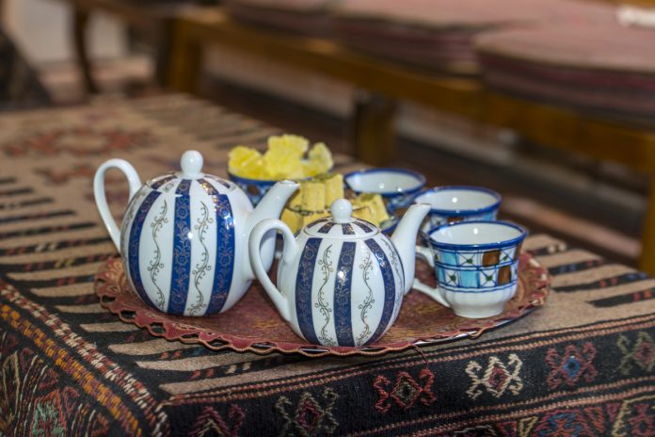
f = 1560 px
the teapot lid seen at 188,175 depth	1.29 meters
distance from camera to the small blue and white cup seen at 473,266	1.26 meters
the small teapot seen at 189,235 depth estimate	1.26 meters
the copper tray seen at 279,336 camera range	1.25 meters
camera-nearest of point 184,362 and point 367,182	point 184,362
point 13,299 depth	1.37 meters
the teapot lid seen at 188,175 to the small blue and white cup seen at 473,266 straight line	0.25 meters
